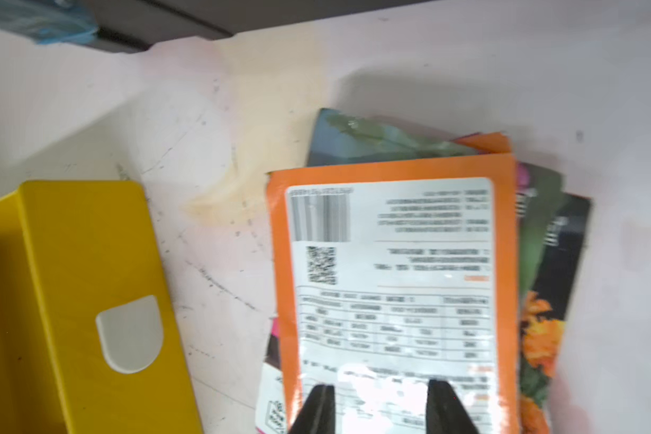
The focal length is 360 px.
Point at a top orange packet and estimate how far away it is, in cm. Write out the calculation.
Position in the image: (396, 273)
Edge pixels: (280, 334), (517, 331)
Span in pixels = √((517 − 280)² + (334 − 331)²) = 237 px
Real span ≈ 11.2 cm
Depth = focal length × real span ÷ span in pixels = 360 × 11.2 ÷ 237 = 17.0 cm
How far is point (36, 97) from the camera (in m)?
0.282
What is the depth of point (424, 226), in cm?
15.3
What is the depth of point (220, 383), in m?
0.236
